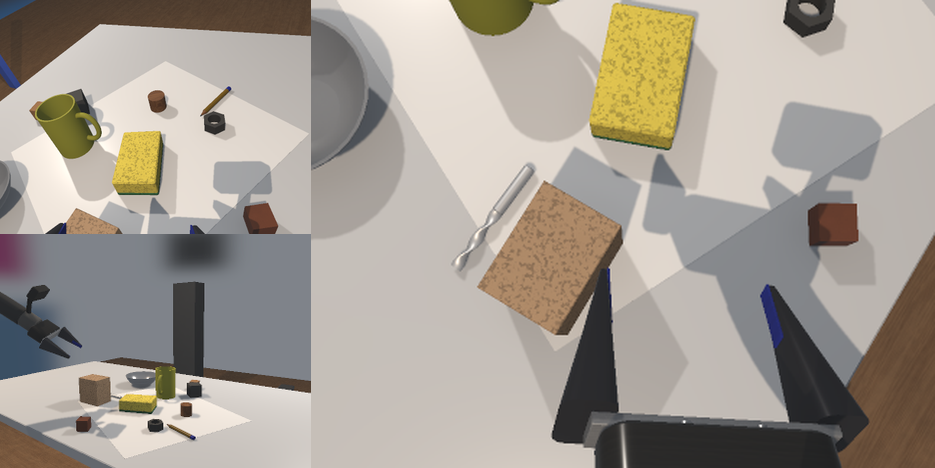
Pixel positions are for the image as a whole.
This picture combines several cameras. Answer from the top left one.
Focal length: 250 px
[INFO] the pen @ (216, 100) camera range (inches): 20.7
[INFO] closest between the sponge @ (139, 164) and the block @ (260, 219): block
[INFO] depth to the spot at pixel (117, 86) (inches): 25.3
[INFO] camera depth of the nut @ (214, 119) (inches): 19.3
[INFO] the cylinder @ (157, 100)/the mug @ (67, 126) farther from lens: cylinder
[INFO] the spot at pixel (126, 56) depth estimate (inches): 29.5
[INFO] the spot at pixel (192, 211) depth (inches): 14.7
